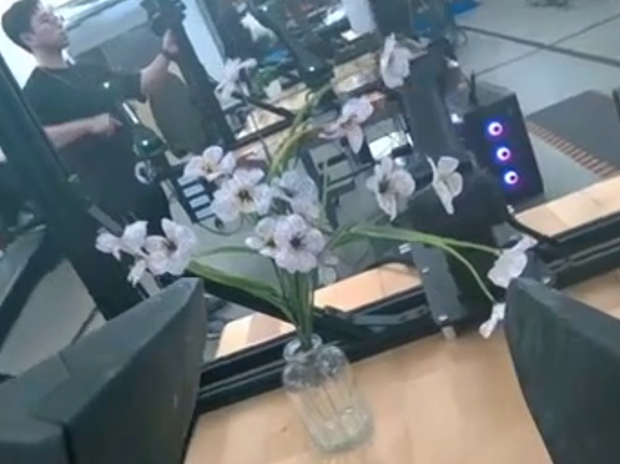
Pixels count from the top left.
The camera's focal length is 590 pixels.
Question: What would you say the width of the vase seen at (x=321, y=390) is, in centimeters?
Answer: 5.5 centimeters

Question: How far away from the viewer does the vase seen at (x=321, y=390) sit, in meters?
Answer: 0.519 meters

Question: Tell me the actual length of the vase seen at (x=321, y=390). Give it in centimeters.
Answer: 9.9 centimeters

